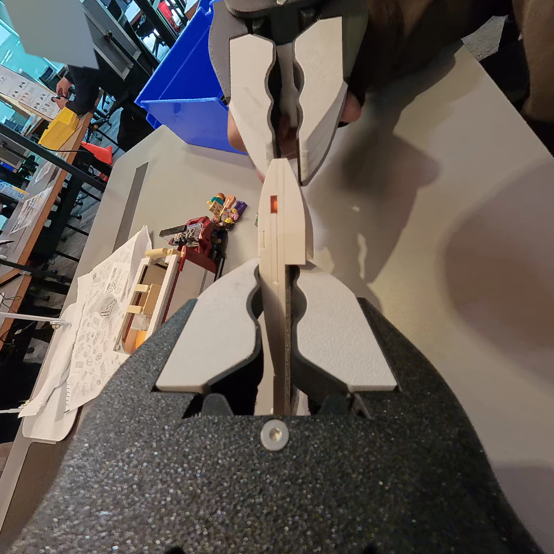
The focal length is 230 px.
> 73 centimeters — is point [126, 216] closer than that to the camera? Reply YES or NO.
YES
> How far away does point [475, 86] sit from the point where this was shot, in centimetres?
Around 22.1 centimeters.
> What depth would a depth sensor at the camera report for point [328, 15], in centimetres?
That's 13.1 centimeters.
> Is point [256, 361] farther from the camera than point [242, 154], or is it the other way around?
Point [242, 154] is deeper.
